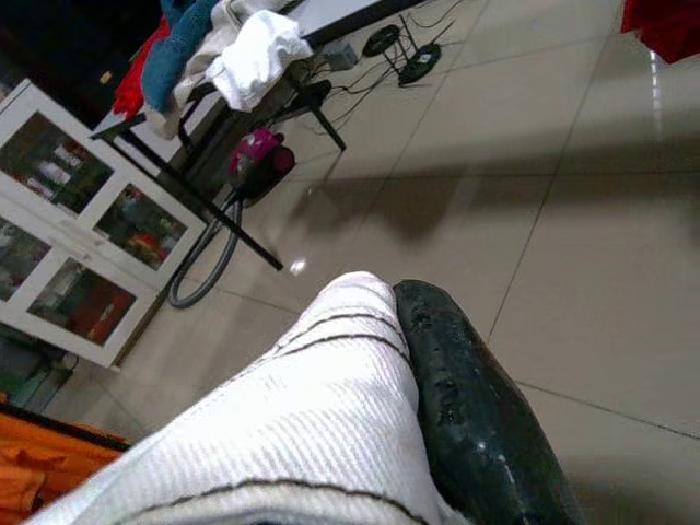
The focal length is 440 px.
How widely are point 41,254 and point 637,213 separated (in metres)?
1.720

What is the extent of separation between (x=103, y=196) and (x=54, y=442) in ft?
2.906

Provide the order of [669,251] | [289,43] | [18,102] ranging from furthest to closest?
[18,102], [669,251], [289,43]

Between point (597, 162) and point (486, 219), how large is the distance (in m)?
0.271

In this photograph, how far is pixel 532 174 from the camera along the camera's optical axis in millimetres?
1078

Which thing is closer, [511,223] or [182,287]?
[511,223]

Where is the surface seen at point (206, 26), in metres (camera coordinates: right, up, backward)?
(-0.252, 0.403, -0.774)

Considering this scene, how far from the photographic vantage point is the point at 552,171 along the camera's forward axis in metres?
1.050

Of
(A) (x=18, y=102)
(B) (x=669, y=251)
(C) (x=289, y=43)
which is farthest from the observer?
(A) (x=18, y=102)

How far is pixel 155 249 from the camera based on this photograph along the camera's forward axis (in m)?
1.687

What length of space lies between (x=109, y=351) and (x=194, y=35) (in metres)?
1.289

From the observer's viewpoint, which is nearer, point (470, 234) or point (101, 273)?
point (470, 234)

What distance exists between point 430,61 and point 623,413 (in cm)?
132.8

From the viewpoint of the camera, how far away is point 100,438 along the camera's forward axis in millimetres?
1074

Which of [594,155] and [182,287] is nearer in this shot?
[594,155]

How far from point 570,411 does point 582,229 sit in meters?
0.383

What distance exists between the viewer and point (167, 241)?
171.1 cm

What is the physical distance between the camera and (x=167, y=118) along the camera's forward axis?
0.811 meters

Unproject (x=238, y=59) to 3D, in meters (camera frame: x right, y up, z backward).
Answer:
(-0.156, 0.278, -0.622)

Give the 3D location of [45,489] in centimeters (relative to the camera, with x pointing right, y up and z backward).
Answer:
(-59.1, -45.2, -85.8)

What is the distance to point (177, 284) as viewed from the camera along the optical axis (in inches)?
68.06

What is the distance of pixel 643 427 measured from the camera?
2.275 feet

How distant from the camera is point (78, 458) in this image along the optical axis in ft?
3.140
